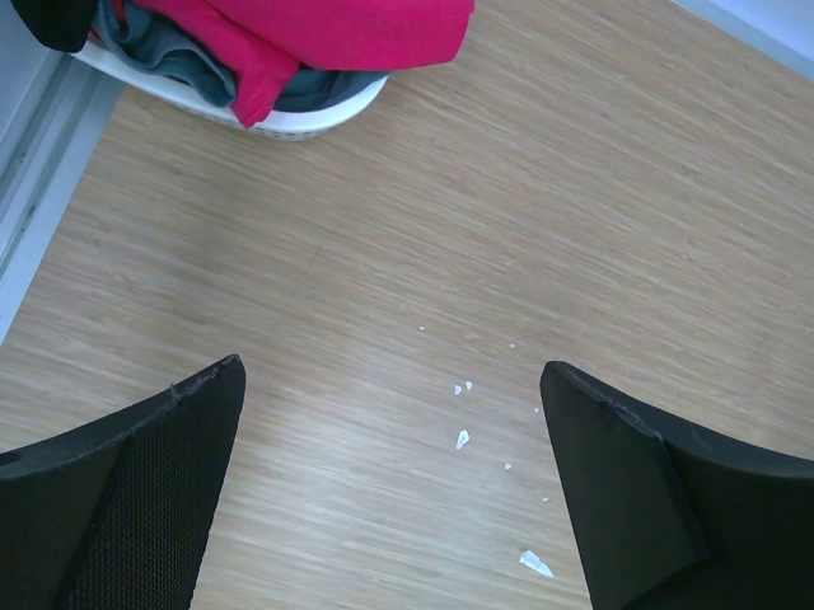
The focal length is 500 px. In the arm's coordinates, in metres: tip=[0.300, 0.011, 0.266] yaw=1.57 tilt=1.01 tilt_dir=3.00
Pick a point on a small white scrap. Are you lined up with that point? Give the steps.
Small white scrap: at (529, 559)
Spot straight below the gripper: (330, 367)
Gap right in the picture ≈ 0.169 m
Gap up in the picture ≈ -0.162 m
Picture right, in the arm's axes = (cos(yaw), sin(yaw)) = (cos(1.57), sin(1.57)) = (0.001, 1.000)
Picture up, in the arm's axes = (-sin(yaw), cos(yaw)) = (-1.000, 0.001)
Move = gap right * picture right + gap up * picture up = 0.169 * (0.001, 1.000) + (-0.162) * (-1.000, 0.001) = (0.162, 0.169) m
New position = tip + move = (0.300, 0.011) + (0.162, 0.169) = (0.462, 0.180) m
Distance to move = sqrt(0.162^2 + 0.169^2) = 0.234 m
Lined up (within 0.02 m)? 0.234 >= 0.02, so no
